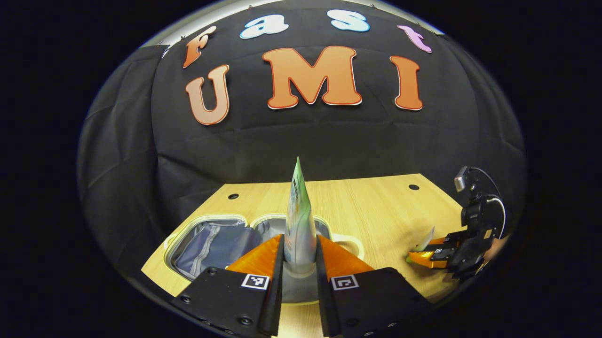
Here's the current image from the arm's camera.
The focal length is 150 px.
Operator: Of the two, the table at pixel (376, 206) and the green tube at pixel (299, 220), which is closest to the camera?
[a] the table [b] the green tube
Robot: [b] the green tube
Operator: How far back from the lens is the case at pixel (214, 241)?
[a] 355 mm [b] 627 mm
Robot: [a] 355 mm
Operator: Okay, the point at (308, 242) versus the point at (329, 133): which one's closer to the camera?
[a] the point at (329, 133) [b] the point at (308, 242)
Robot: [b] the point at (308, 242)
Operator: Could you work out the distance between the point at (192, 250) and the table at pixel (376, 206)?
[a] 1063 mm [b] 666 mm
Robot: [b] 666 mm
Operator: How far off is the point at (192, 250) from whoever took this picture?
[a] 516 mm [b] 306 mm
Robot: [b] 306 mm
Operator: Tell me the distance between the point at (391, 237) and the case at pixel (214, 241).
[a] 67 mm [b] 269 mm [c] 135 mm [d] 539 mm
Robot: [d] 539 mm
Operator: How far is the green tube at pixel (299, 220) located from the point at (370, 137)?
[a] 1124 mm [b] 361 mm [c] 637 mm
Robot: [c] 637 mm
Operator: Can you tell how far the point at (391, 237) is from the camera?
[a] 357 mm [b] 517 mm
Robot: [a] 357 mm
